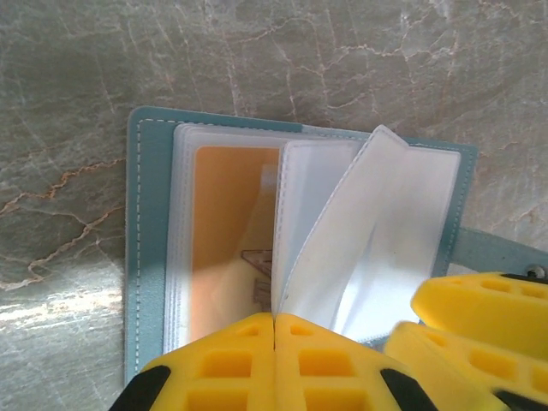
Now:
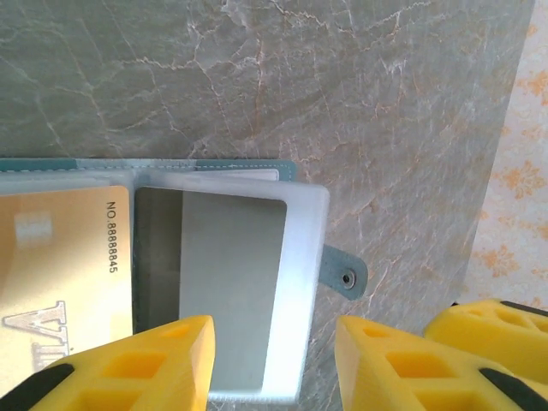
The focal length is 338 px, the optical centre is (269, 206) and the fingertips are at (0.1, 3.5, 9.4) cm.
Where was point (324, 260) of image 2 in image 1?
[500, 255]
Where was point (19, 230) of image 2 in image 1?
[263, 178]
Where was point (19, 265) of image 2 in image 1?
[259, 207]
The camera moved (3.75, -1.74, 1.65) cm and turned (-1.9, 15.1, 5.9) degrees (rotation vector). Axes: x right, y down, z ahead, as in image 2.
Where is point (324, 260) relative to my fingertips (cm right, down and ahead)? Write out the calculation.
Same point in image 1: (500, 255)
Lens distortion: small
Corrected for the turn = (500, 255) rotated by (1.9, -15.1, -5.9) degrees = (389, 221)
Disparity in x = 389 - 324 = 65 px
Pixels from centre = 389 - 269 = 120 px
Depth = (focal length × move right - pixels from centre × move ahead) / disparity = (338 × 3.75 - 120 × 1.65) / 65 = (1267.5 - 198) / 65 = 1069.5 / 65 = 16.5 cm
Right of the camera = (x - centre x) × depth / focal length = (324 - 269) × 16.5 / 338 = 2.7 cm
Down from the camera = (y - centre y) × depth / focal length = (260 - 206) × 16.5 / 338 = 2.6 cm
From the fingertips = (right, down, depth) - fingertips = (2.7, 2.6, 16.5) - (0.1, 3.5, 9.4) = (2.6, -0.9, 7.1) cm
Between the fingers? no
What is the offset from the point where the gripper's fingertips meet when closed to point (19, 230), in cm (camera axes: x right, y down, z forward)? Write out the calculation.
Same point in image 1: (263, 178)
Lens distortion: small
Corrected for the turn = (263, 178) rotated by (1.9, -15.1, -5.9) degrees = (168, 171)
Disparity in x = 168 - 19 = 149 px
Pixels from centre = 168 - 269 = -101 px
Depth = (focal length × move right - pixels from centre × move ahead) / disparity = (338 × 3.75 - (-101) × 1.65) / 149 = (1267.5 - (-166.65)) / 149 = 1434.15 / 149 = 9.6 cm
Right of the camera ≈ -7.3 cm
Down from the camera ≈ 0.7 cm
From the fingertips = (right, down, depth) - fingertips = (-7.3, 0.7, 9.6) - (0.1, 3.5, 9.4) = (-7.4, -2.8, 0.2) cm
Between the fingers? no
